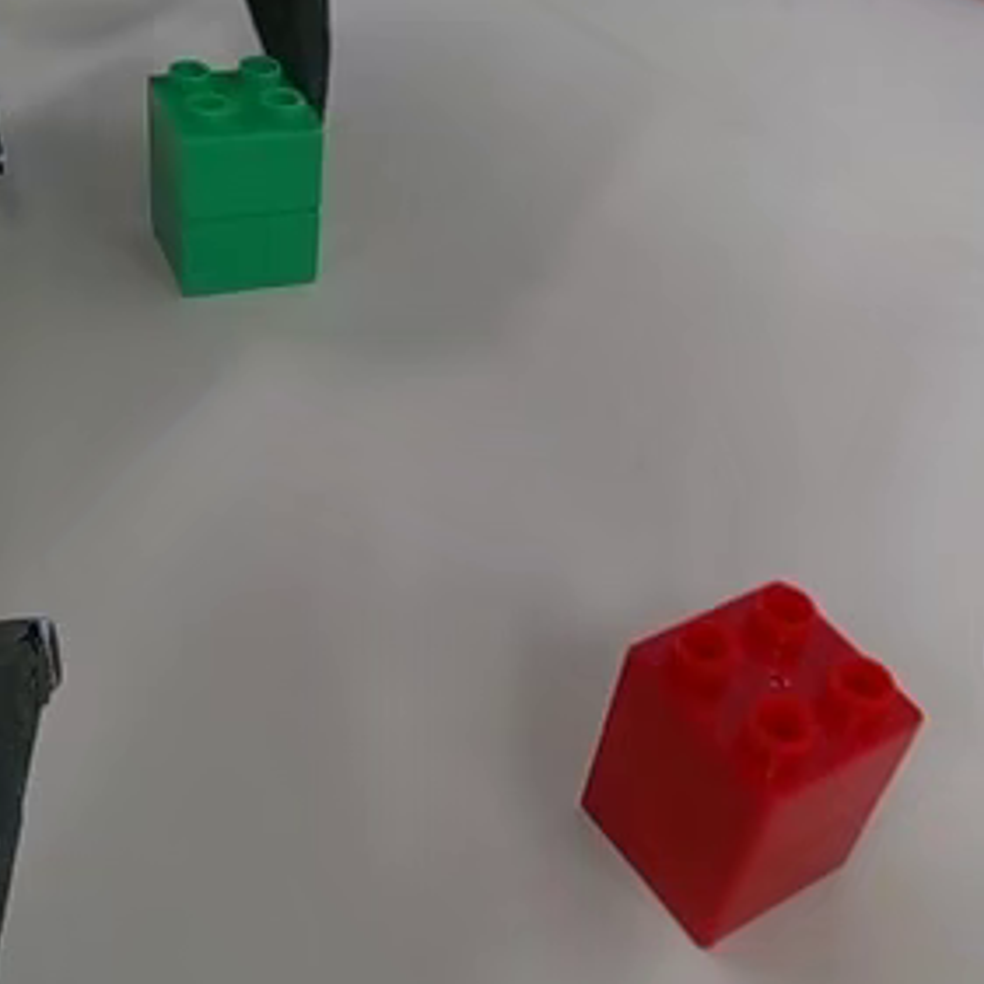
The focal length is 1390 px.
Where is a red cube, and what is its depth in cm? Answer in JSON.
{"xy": [758, 737], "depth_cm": 18.5}
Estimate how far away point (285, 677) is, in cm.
23.6
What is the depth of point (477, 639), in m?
0.25
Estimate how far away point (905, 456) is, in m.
0.30
